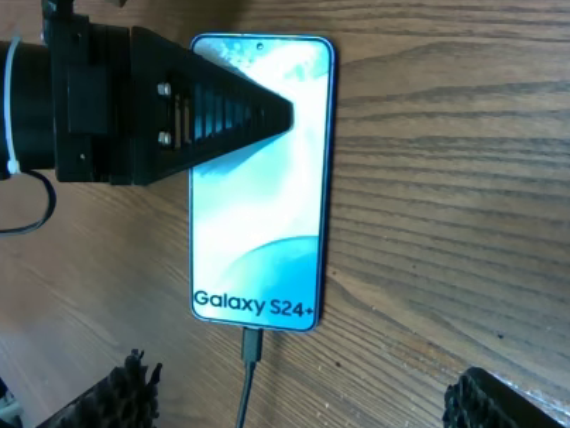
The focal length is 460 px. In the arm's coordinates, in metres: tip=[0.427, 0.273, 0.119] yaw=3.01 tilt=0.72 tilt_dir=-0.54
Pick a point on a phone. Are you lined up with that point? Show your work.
Phone: pixel (260, 187)
Going straight down, the gripper lands at: (504, 266)
Gap right in the picture ≈ -0.124 m
Gap up in the picture ≈ 0.027 m
Picture right, in the arm's axes = (cos(yaw), sin(yaw)) = (cos(3.01), sin(3.01)) = (-0.991, 0.131)
Picture up, in the arm's axes = (-sin(yaw), cos(yaw)) = (-0.131, -0.991)
Move = gap right * picture right + gap up * picture up = -0.124 * (-0.991, 0.131) + 0.027 * (-0.131, -0.991) = (0.119, -0.043) m
Target = tip + move = (0.427, 0.273) + (0.119, -0.043) = (0.546, 0.230) m
Distance to move = sqrt(0.119^2 + (-0.043)^2) = 0.127 m
Lined up (within 0.02 m)? 0.127 >= 0.02, so no
